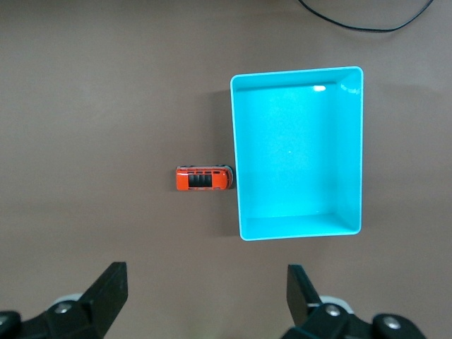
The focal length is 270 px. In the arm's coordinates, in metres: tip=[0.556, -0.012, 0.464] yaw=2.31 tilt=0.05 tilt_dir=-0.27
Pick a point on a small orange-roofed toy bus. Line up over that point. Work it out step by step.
Small orange-roofed toy bus: pixel (203, 179)
Spot straight below the gripper: (228, 169)
Offset right in the image ~ -0.052 m
Offset up in the image ~ -0.015 m
Image right, in the arm's axes = (cos(yaw), sin(yaw)) = (cos(2.31), sin(2.31)) = (-0.674, 0.739)
Image up, in the arm's axes = (-sin(yaw), cos(yaw)) = (-0.739, -0.674)
Move = offset right * image right + offset up * image up = -0.052 * (-0.674, 0.739) + (-0.015) * (-0.739, -0.674) = (0.046, -0.028) m
Target = tip + move = (0.556, -0.012) + (0.046, -0.028) = (0.602, -0.040) m
Distance to move = sqrt(0.046**2 + (-0.028)**2) = 0.054 m
Lined up already (within 0.02 m)? 0.054 >= 0.02, so no
